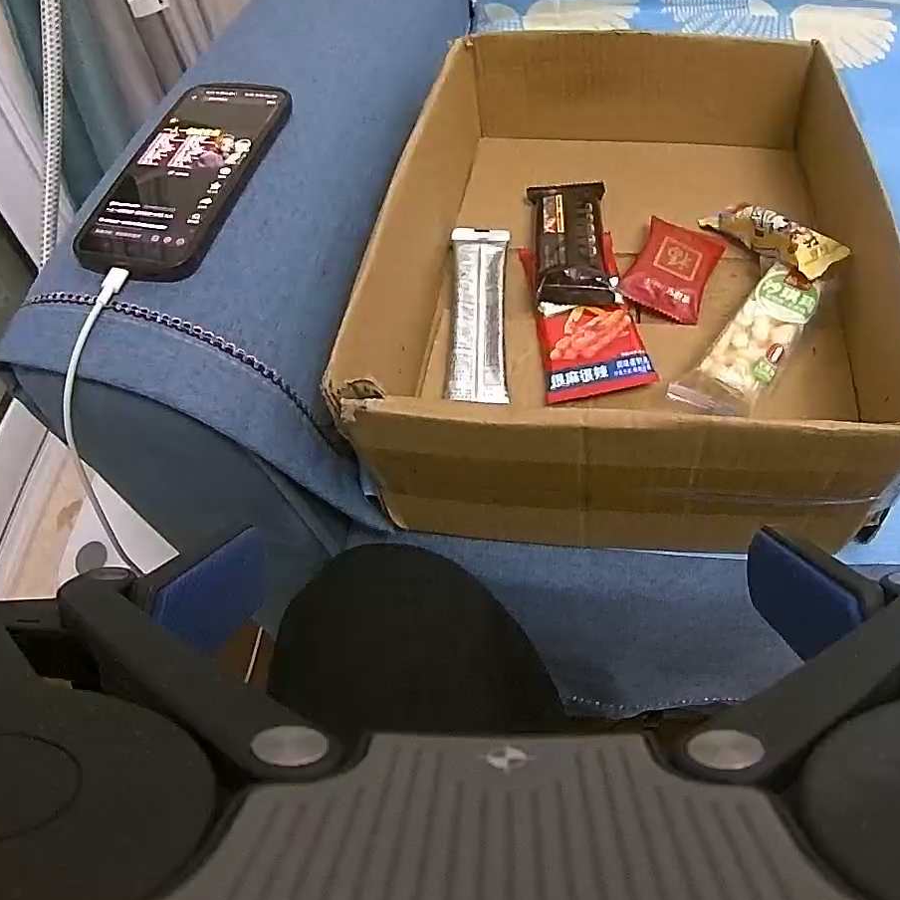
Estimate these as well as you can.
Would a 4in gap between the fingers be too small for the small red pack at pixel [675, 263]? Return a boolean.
False
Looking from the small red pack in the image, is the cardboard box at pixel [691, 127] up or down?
up
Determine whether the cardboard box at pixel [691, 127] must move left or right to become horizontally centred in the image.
left
